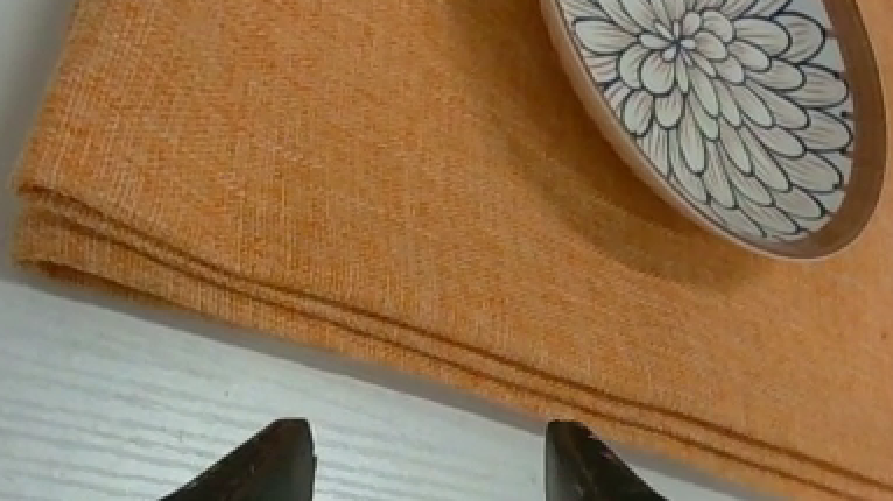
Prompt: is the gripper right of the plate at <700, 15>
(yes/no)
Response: no

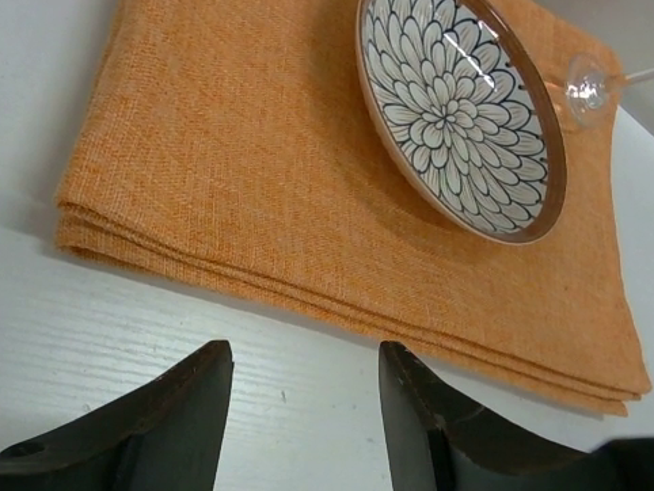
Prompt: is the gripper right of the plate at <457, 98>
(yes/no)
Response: no

